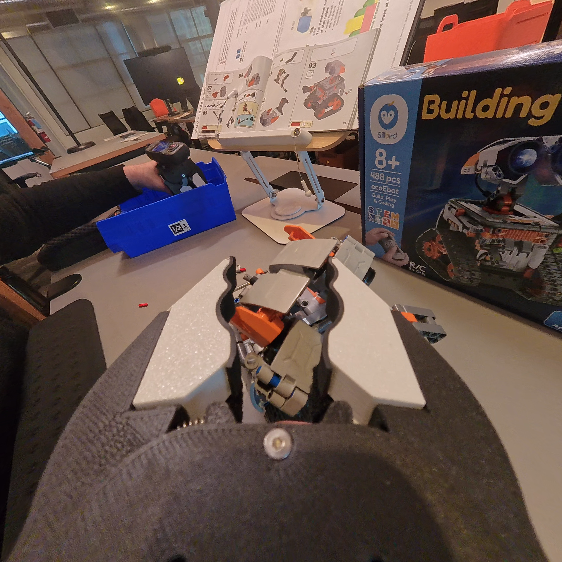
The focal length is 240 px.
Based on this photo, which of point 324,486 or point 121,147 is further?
point 121,147

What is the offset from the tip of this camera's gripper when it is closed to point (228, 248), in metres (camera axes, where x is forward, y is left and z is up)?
(0.343, 0.110, 0.054)

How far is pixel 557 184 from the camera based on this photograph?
17.7 centimetres

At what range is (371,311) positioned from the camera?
91 mm

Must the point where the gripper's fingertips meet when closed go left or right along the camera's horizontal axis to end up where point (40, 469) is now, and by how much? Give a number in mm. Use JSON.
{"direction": "left", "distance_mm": 240}

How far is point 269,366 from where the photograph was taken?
133mm

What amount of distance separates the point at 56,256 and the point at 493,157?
2.694 ft

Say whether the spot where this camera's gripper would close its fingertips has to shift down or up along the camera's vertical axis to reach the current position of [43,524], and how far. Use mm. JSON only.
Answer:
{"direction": "down", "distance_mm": 58}

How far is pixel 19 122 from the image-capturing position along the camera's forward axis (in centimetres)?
334.6

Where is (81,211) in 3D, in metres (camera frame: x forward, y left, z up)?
(0.523, 0.442, 0.154)

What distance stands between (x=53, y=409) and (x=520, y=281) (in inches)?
21.05

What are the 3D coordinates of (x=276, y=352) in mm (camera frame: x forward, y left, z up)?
(140, 3, -43)

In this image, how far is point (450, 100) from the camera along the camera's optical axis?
196 mm

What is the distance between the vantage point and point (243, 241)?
50.2cm

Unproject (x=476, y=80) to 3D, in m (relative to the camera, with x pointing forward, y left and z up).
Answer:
(0.178, -0.148, 0.152)

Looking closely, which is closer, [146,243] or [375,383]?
[375,383]

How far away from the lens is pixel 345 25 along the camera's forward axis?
0.33 meters

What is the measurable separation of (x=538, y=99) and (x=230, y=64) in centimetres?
51.8

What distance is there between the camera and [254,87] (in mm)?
415

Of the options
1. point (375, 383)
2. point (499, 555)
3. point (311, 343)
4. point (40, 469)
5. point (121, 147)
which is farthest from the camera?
point (121, 147)

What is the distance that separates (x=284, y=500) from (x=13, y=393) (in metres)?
0.45

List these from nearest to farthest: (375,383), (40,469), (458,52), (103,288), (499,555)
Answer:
(499,555), (375,383), (40,469), (103,288), (458,52)

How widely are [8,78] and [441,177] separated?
7.34 m

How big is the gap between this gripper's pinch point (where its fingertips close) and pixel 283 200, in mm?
471

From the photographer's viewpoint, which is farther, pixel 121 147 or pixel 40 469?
pixel 121 147

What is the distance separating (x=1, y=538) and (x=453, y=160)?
0.54 m

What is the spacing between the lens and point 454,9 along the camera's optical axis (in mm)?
2263
